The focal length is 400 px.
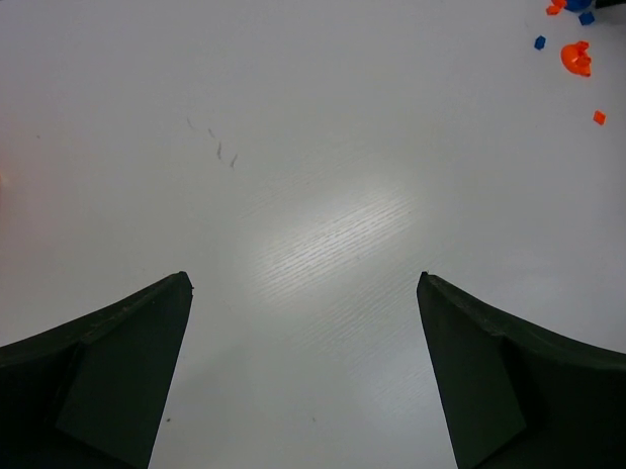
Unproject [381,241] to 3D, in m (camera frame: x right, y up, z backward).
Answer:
(0.073, -0.007, -0.423)

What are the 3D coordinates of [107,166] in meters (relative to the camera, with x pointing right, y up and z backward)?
(-0.190, 0.063, -0.368)

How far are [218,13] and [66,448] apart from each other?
17.85 inches

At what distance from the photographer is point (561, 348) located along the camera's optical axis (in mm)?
76

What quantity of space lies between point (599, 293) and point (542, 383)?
0.528 meters

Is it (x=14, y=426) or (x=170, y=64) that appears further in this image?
(x=170, y=64)

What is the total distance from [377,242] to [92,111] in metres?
0.307

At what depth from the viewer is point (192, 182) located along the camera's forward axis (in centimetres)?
38.5

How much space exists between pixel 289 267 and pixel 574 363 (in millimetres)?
336

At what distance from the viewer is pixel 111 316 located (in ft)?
0.335

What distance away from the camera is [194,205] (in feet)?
1.250

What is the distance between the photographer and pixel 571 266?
482 millimetres

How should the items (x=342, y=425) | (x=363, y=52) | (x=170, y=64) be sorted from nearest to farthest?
(x=342, y=425)
(x=170, y=64)
(x=363, y=52)

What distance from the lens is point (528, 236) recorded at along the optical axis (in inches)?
18.68

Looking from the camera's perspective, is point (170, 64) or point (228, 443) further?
point (170, 64)

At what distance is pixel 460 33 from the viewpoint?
512mm

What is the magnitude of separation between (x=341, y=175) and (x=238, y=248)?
135 mm

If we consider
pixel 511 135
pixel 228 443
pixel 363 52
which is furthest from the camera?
pixel 511 135

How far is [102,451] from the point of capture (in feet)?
0.300

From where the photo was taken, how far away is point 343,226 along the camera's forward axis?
1.363 ft

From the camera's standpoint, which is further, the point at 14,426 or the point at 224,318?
the point at 224,318

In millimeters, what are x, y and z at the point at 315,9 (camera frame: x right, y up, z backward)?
(2, 264, -462)

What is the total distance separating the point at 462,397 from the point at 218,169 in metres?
0.337
